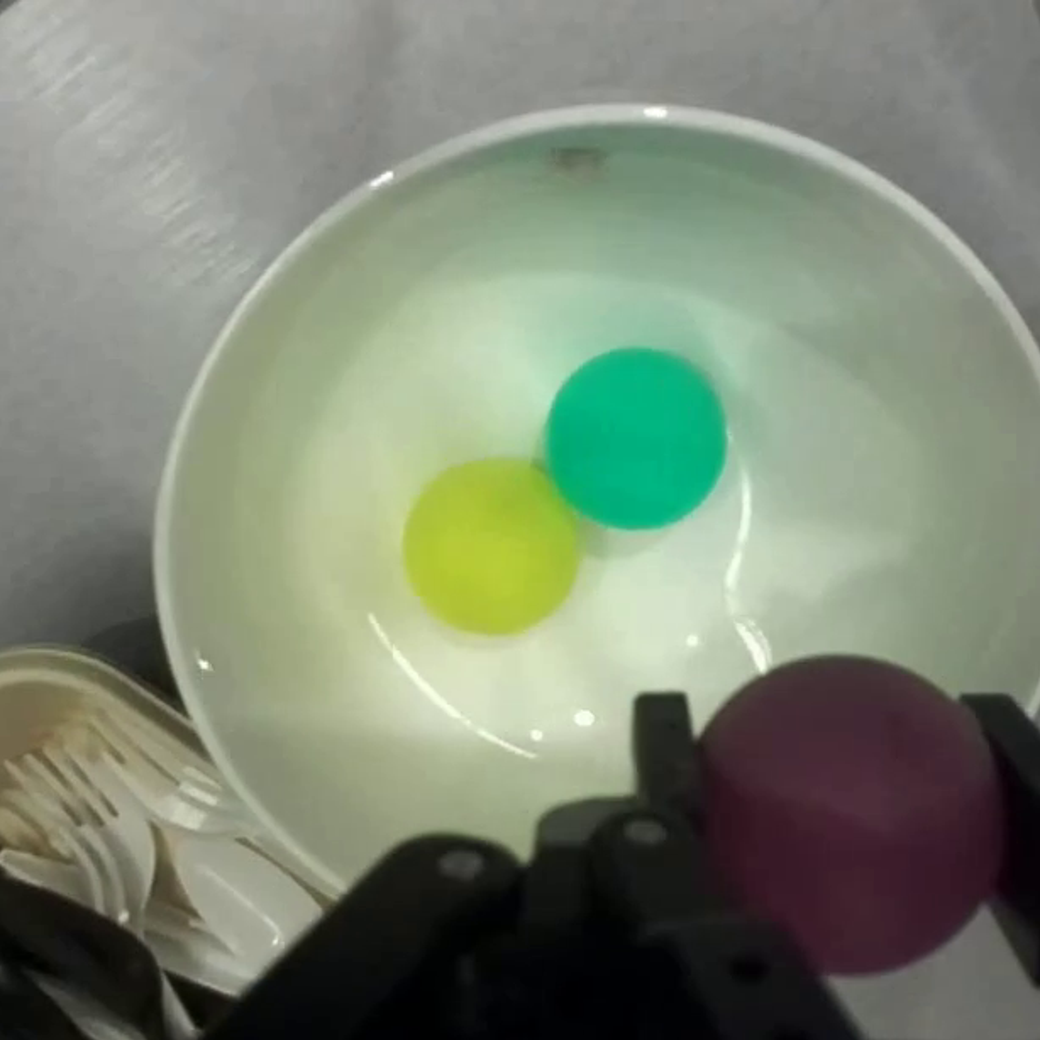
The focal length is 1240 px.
Question: Measure the width of the green ball at (637,441) from the image. I need it in cm.
Answer: About 3.9 centimeters.

Question: The yellow ball at (492,546) less wide than 5.8 centimeters? Return a boolean.
Answer: True

Question: From this vantage point, how far off is the white bowl in cm?
Answer: About 27.9 centimeters.

Question: Is the yellow ball at (492,546) farther from the camera than the purple ball at (849,829), or is it the other way around?
Answer: The yellow ball.

